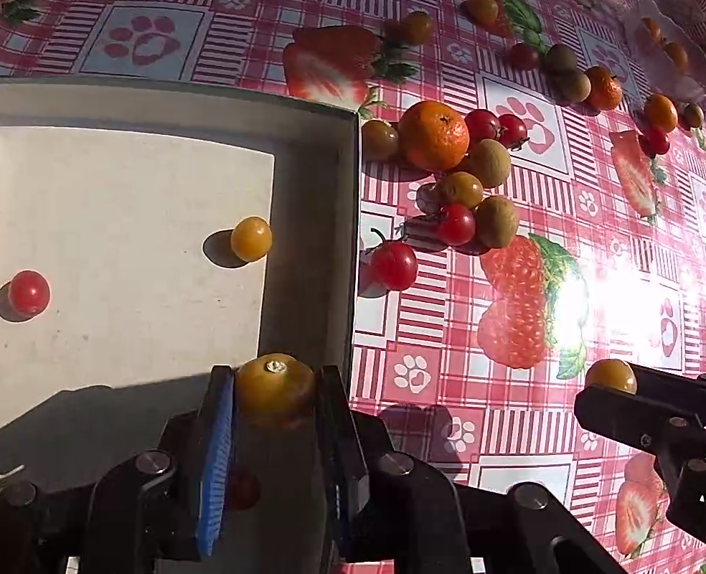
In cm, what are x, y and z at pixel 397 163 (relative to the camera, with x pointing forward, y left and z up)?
(24.2, -2.6, 6.8)

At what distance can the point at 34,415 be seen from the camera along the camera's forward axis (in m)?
0.157

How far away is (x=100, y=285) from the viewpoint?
180mm

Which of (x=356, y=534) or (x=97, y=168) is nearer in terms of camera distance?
(x=356, y=534)

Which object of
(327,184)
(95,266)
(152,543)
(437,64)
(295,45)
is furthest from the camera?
(437,64)

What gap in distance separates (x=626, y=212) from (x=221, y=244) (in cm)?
29.1

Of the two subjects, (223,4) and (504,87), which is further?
(504,87)

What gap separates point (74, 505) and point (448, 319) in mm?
194

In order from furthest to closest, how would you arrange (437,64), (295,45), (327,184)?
(437,64) → (295,45) → (327,184)

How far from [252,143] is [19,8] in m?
0.201

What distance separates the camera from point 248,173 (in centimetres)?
21.4

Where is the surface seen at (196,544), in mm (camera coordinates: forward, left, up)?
(66, 26, -47)

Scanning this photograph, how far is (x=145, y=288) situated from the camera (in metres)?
0.186

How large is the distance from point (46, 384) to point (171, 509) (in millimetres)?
137

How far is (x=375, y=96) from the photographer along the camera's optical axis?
9.86 inches

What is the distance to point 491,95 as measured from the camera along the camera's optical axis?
0.910 ft

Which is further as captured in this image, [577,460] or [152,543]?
[577,460]

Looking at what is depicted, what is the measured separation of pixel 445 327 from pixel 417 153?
91 mm

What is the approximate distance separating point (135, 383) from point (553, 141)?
30.1 centimetres

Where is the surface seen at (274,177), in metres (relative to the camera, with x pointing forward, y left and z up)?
(0.217, 0.039, 0.055)

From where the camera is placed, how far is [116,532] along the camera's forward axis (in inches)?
2.26

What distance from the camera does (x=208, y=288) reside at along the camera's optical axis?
0.195 m

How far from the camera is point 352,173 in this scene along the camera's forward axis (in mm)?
192
